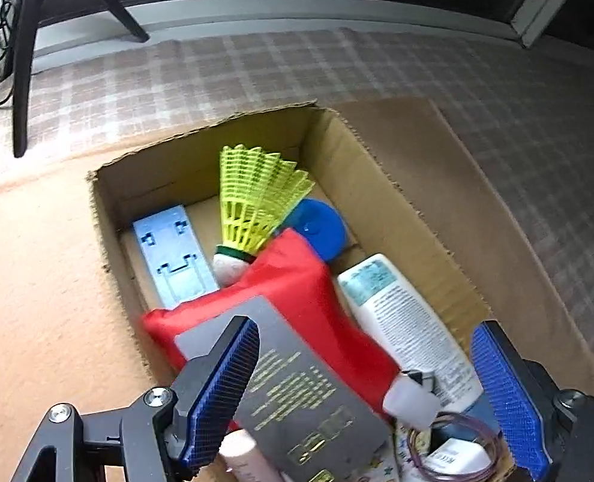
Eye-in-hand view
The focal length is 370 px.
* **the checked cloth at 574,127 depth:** 46.3 centimetres
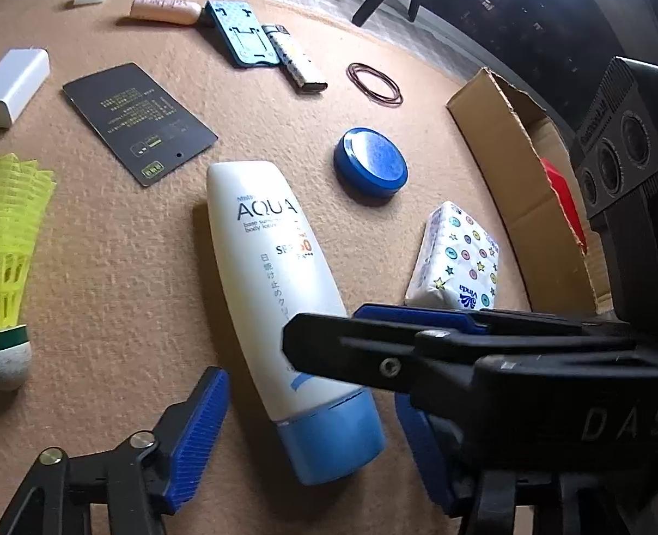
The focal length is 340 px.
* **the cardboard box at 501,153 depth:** 26.9 centimetres
